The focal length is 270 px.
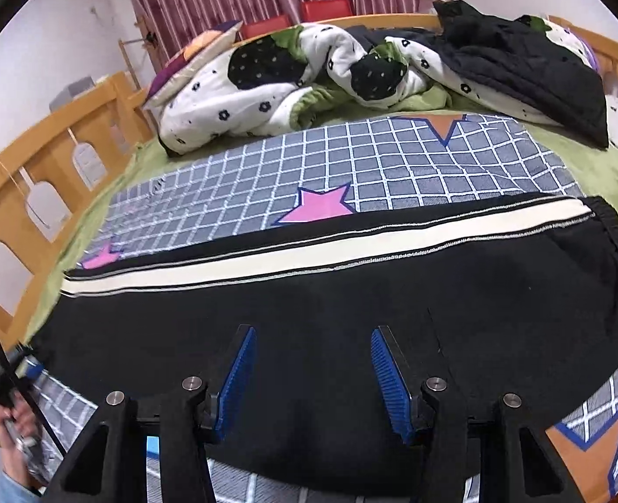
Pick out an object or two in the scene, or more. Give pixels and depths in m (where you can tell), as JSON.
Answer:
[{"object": "pillow", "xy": [194, 52], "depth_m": 0.534}, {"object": "crumpled white flowered quilt", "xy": [273, 83], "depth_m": 0.519}, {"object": "grey checked cloth", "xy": [352, 162], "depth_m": 0.429}, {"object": "black garment", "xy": [527, 61]}, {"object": "wooden bed rail", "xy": [24, 184]}]

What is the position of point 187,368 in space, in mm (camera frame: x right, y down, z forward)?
(-126, 119, 239)

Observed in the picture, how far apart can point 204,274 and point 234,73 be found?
471mm

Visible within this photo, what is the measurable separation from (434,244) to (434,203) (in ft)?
0.287

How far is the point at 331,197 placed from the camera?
376 mm

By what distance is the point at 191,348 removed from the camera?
0.252 meters

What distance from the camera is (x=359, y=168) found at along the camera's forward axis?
0.416 meters

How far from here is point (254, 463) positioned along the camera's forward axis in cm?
16.5

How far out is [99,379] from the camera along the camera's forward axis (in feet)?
0.794

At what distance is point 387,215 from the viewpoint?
1.012 feet

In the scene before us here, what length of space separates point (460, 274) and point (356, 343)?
0.119 metres

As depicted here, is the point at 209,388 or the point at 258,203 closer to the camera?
the point at 209,388

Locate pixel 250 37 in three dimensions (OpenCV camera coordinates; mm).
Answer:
(-456, -1657, 1570)

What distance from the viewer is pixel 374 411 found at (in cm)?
17.8

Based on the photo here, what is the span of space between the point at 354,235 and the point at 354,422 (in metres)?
0.197

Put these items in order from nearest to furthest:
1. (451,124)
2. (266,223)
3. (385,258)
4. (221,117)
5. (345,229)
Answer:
1. (385,258)
2. (345,229)
3. (266,223)
4. (451,124)
5. (221,117)

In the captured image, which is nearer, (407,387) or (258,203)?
(407,387)

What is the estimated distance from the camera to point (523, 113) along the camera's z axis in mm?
439
